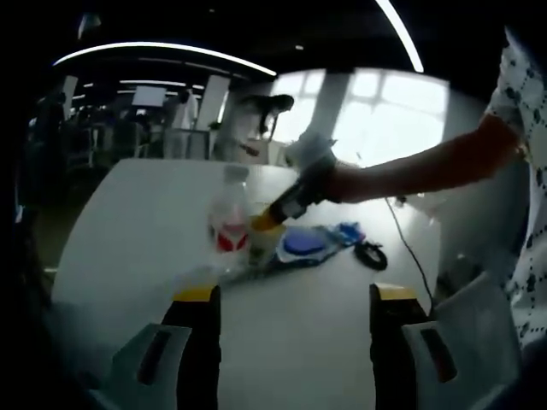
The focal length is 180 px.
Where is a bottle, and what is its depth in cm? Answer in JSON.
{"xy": [231, 207], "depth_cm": 21.6}
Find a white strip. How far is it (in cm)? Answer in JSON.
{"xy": [257, 67], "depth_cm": 320.6}
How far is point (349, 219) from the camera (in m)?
0.69
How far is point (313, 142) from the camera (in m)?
0.26
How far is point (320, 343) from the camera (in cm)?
19.5
